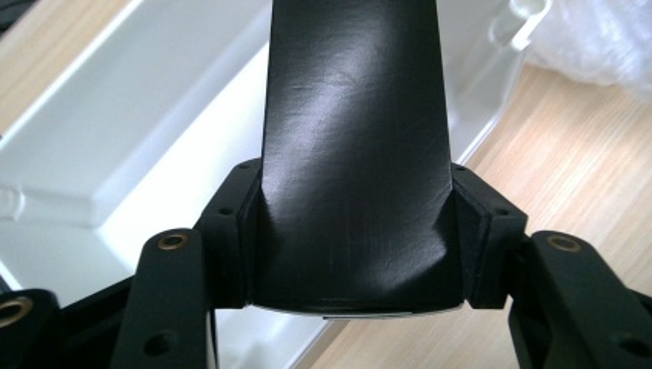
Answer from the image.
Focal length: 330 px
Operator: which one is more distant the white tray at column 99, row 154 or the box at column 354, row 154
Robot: the white tray
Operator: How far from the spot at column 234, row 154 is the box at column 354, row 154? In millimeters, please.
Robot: 179mm
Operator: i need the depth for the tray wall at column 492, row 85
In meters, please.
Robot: 0.241m
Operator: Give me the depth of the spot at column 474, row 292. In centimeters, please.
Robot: 8.3cm
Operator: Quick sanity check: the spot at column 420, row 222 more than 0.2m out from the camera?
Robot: no
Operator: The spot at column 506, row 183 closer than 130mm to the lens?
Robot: no
